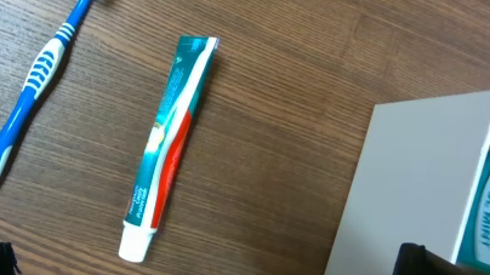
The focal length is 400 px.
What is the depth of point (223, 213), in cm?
26.1
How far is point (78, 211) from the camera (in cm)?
24.5
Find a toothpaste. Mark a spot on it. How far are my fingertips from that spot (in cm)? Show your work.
Where the fingertips would meet: at (203, 262), depth ≈ 9.5 cm
Toothpaste: at (197, 47), depth ≈ 24.4 cm
Ahead = object depth - fingertip depth = 24.4 - 9.5 = 14.9 cm
Right of the fingertips ≈ -0.5 cm
Down from the fingertips ≈ -8.1 cm
Total distance = √(ahead² + right² + down²) = √(14.9² + (-0.5)² + (-8.1)²) = 17.0 cm
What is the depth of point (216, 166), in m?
0.261
